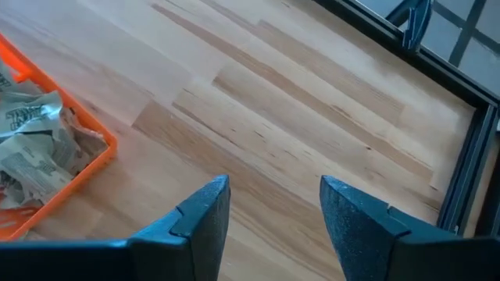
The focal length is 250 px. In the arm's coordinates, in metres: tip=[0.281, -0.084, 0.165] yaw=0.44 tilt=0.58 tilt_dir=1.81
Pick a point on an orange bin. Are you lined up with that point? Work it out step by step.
Orange bin: at (19, 218)
Going straight down, the gripper lands at: (241, 191)
Error right in the picture: about -0.193 m
Error up in the picture: about -0.025 m
Picture right, in the arm's axes = (cos(yaw), sin(yaw)) = (cos(0.44), sin(0.44)) = (0.905, 0.426)
Picture up, in the arm's axes = (-sin(yaw), cos(yaw)) = (-0.426, 0.905)
Move = error right * picture right + error up * picture up = -0.193 * (0.905, 0.426) + (-0.025) * (-0.426, 0.905) = (-0.164, -0.105) m
Target = tip + move = (0.281, -0.084) + (-0.164, -0.105) = (0.117, -0.189) m
Distance to move = sqrt((-0.164)^2 + (-0.105)^2) = 0.195 m
Lined up (within 0.02 m)? 0.195 >= 0.02, so no
